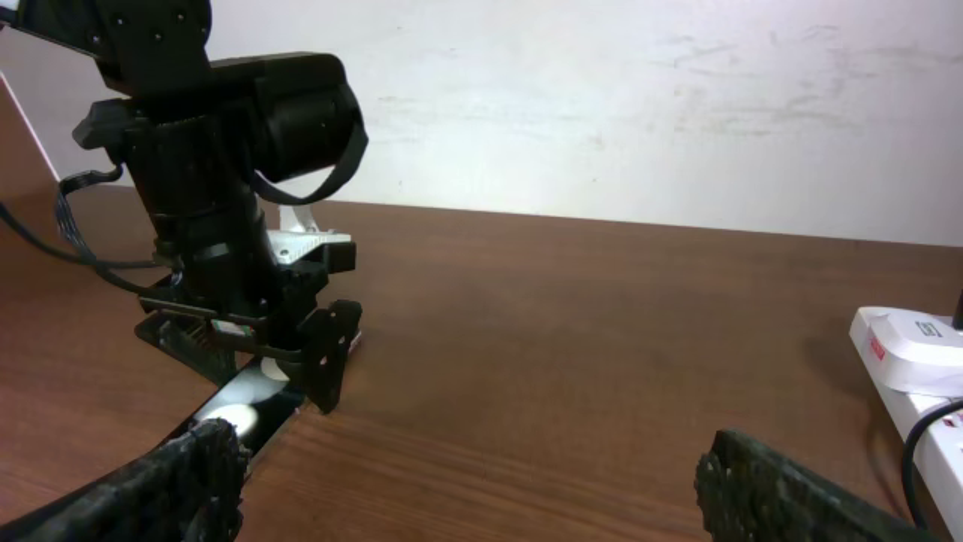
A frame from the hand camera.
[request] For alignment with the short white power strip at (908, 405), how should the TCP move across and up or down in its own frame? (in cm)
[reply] Right 26.0 centimeters, then down 12.5 centimeters
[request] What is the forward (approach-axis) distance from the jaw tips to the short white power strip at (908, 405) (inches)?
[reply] 6.4 inches
